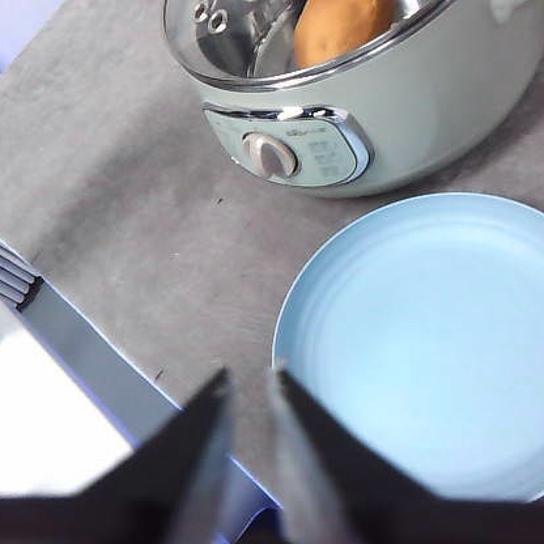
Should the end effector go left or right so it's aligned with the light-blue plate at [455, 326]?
Right, that's it.

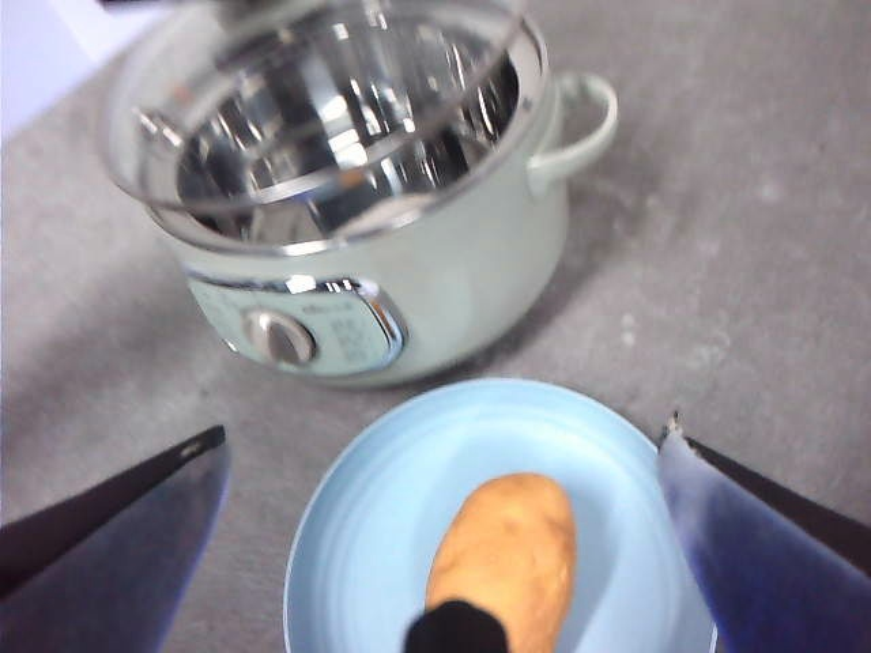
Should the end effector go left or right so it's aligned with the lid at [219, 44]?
Left, that's it.

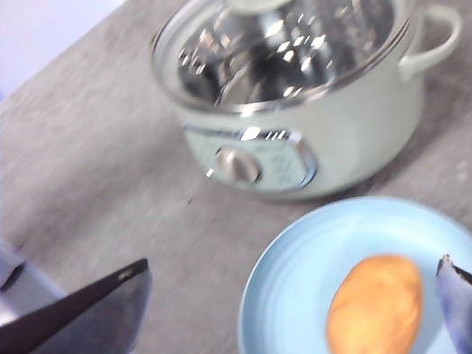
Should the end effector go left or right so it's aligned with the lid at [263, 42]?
Left, that's it.

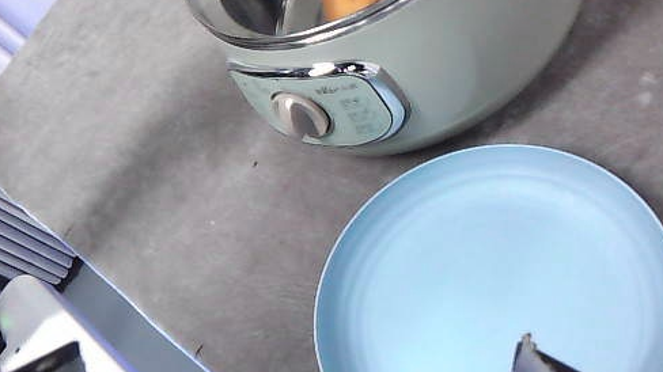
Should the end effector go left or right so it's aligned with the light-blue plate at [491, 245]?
Right, that's it.

